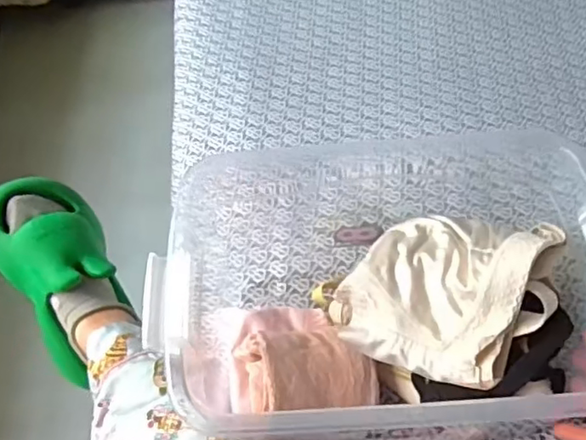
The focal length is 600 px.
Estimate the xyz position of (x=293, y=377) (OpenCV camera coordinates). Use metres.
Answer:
(0.001, 0.134, 0.499)

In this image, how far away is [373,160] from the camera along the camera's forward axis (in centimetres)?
71.4

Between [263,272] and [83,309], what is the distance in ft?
0.646

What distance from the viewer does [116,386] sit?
1.799 ft

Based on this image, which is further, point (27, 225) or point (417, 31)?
point (417, 31)

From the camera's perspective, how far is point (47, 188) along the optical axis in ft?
2.230

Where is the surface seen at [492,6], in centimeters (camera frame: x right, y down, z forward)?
(28.2, -29.9, 86.7)

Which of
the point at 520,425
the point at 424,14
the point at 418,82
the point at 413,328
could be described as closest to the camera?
the point at 413,328

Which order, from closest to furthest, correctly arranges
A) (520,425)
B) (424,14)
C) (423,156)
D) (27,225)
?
(520,425) < (27,225) < (423,156) < (424,14)

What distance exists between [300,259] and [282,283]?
35 mm

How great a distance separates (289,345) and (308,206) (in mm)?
212

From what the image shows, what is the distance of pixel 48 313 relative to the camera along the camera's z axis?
655mm

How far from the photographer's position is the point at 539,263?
0.476 m

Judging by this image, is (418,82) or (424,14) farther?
(424,14)

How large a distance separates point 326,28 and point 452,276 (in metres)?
0.510

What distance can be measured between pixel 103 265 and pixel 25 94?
1072 millimetres

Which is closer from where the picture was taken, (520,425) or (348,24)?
(520,425)

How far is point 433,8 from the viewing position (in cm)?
87.0

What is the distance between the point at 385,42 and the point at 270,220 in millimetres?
327

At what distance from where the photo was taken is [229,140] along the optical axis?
2.484 ft

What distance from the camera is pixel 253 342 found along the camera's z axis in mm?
530

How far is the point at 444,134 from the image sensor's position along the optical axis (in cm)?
72.6

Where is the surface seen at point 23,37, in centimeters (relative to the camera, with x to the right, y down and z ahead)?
(-72.8, -48.8, 165.3)
